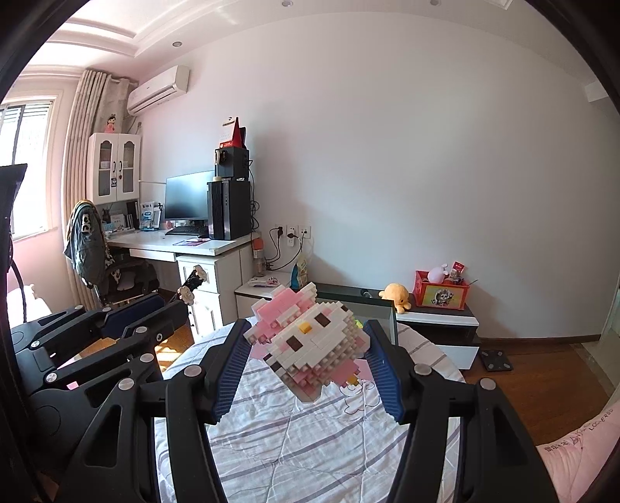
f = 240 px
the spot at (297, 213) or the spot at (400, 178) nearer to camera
The spot at (400, 178)
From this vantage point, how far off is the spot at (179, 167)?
Roughly 5.8 feet
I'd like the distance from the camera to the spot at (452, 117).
Roughly 3.7 feet
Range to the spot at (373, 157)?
Roughly 4.4 feet
